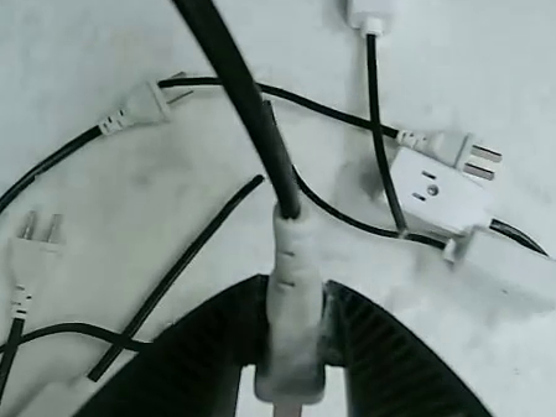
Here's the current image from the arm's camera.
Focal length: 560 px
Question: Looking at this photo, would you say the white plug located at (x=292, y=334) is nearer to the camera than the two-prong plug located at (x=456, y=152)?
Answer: yes

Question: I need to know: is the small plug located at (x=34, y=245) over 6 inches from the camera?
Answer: yes

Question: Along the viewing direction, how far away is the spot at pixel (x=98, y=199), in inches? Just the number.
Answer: 11.7

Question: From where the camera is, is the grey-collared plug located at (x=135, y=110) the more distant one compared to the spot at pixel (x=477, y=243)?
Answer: yes

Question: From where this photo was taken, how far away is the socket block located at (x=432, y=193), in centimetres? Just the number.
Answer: 26.2

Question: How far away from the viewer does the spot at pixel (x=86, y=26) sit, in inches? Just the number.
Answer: 12.7

